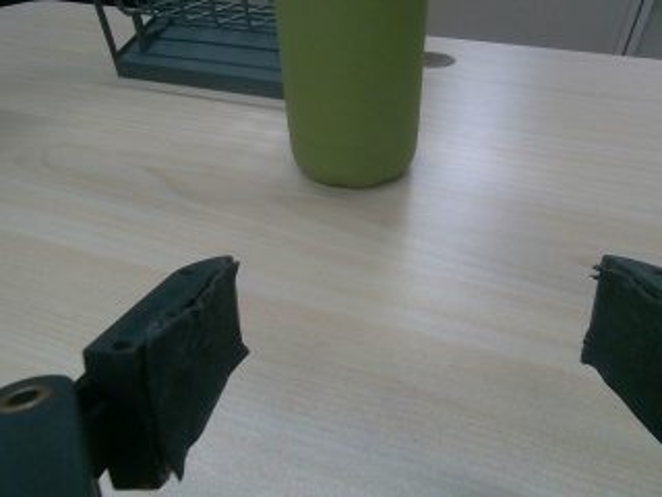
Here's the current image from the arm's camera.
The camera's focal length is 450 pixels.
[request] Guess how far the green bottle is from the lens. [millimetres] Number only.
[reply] 200
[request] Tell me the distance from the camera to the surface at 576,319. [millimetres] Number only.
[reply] 161
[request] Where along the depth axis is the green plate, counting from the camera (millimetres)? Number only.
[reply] Not in the image.
